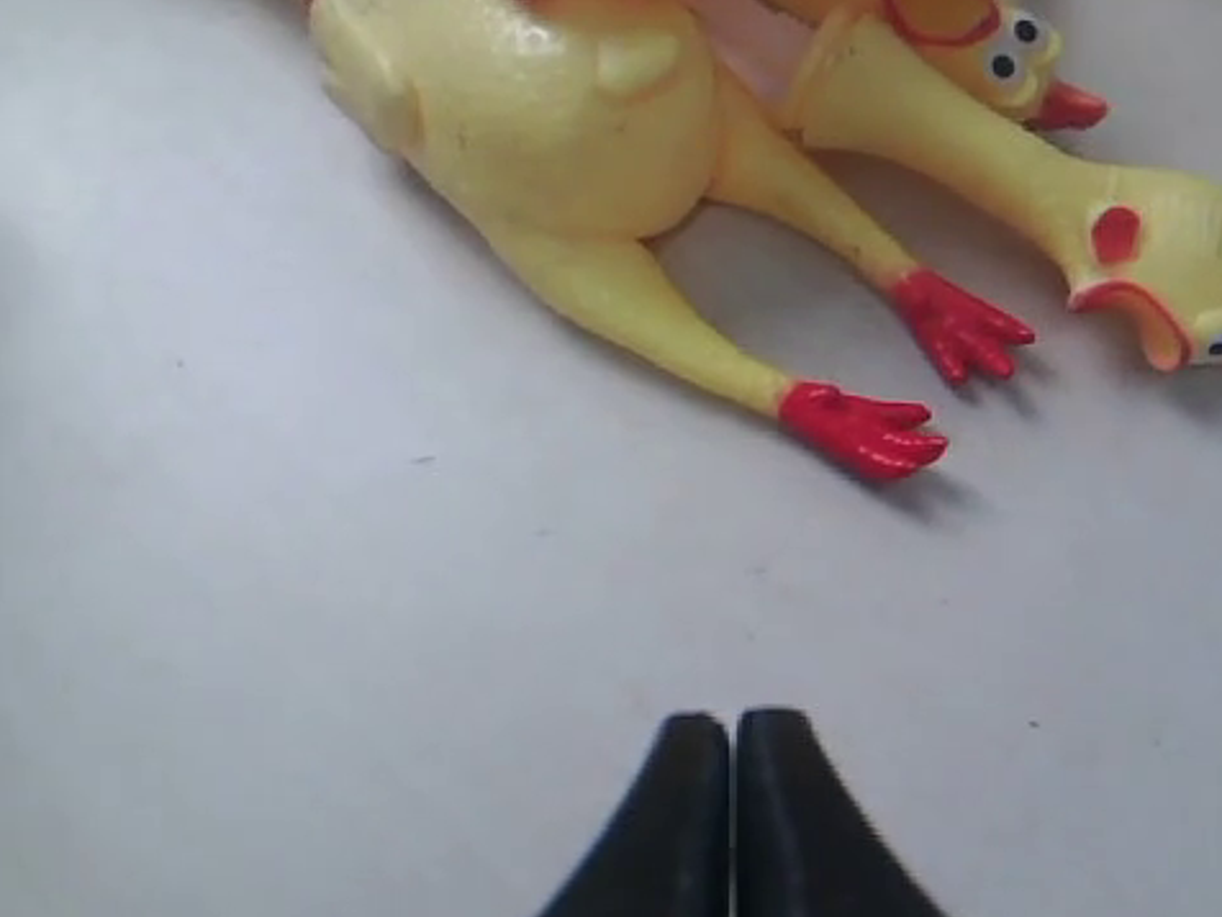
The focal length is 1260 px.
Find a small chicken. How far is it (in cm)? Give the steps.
Location: (573, 119)
Endpoints: (486, 238), (693, 18)
Size in pixels = sqrt((693 - 486)**2 + (238 - 18)**2) = 302 px
Physical size ~ 8.2 cm
Distance from the camera = focal length * physical size / size in pixels = 1260 * 8.2 / 302 = 34.2 cm
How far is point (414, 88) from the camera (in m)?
0.340
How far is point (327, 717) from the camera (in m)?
0.329
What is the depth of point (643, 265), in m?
0.356
